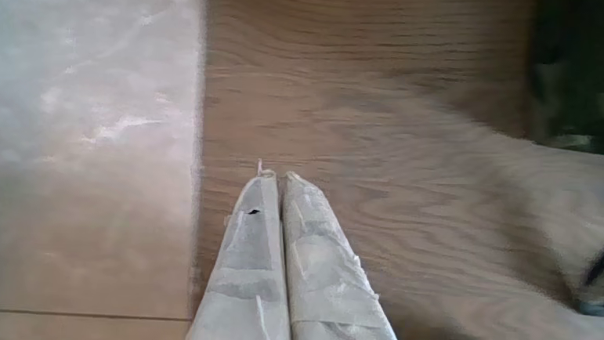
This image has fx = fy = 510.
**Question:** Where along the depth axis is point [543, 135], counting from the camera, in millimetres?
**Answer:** 606 millimetres

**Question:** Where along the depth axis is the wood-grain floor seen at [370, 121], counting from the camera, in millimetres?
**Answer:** 608 millimetres

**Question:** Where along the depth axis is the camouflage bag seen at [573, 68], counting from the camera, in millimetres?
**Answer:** 559 millimetres

